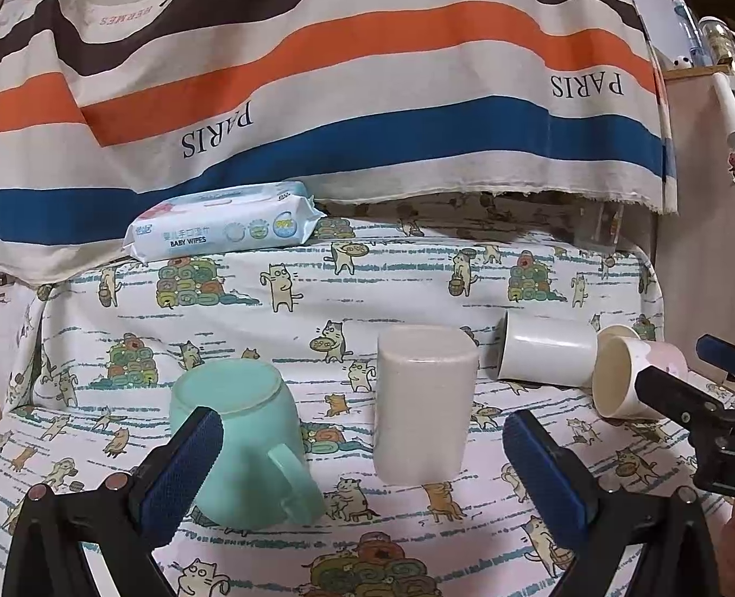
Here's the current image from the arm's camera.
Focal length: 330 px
**Question:** Does the beige cup located at (425,402) fall at a range of less than 47cm from the camera? Return JSON.
**Answer:** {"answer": true}

**Question:** what is distance of the mint green mug located at (243,440) to the camera
Use centimeters. No need to be exact. Return JSON.
**Answer:** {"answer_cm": 16}

**Question:** Please tell me whether the spot at (442,557) or the striped hanging cloth located at (308,87) is farther from the camera. Return JSON.
**Answer:** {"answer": "striped hanging cloth located at (308,87)"}

**Question:** Say the depth of the spot at (248,573). Use centimeters. No need to be exact. Return JSON.
**Answer:** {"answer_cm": 13}

**Question:** What depth does the camera see the spot at (358,554) at in centimeters? No need to be exact. Return JSON.
**Answer:** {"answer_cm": 15}

**Question:** Distance of the spot at (153,375) from the lens in centimeters? No need to be exact. Return JSON.
**Answer:** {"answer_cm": 32}

**Question:** What's the distance to the spot at (549,219) from the camera position in centimeters? No need to be exact. Return JSON.
**Answer:** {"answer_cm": 54}

